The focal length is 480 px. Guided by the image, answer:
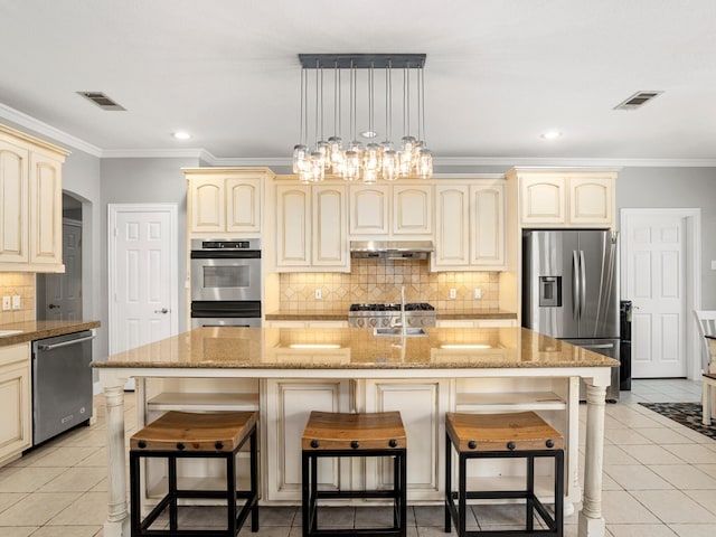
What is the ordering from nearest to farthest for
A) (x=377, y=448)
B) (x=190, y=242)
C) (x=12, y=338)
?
(x=377, y=448), (x=12, y=338), (x=190, y=242)

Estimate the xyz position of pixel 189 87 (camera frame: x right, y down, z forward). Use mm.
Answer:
(-1207, -1296, 3461)

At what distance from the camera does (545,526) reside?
7.95ft

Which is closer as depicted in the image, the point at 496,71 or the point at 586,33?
the point at 586,33

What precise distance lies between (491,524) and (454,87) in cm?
278

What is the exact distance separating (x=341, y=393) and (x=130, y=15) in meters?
2.22

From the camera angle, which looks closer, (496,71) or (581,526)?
(581,526)

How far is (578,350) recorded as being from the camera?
2.37 meters

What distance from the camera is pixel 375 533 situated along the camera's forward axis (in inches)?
82.2

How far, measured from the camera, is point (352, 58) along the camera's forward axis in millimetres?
2939

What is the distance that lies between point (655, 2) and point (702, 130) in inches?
107

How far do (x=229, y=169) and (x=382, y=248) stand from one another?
1.73m

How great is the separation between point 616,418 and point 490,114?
9.32 feet

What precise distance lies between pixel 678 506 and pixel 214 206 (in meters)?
4.33

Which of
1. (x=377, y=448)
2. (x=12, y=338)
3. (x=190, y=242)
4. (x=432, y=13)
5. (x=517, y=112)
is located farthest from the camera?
(x=190, y=242)

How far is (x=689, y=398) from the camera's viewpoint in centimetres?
483

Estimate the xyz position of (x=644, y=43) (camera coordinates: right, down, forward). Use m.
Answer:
(1.65, -1.30, 2.78)

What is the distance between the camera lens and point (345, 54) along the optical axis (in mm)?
2910

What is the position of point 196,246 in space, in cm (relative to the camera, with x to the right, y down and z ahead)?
(-162, -22, 483)

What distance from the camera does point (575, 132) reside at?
4.55 m

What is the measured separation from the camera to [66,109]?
3914 millimetres

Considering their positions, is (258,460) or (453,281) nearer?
(258,460)

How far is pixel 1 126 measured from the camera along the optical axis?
331 cm
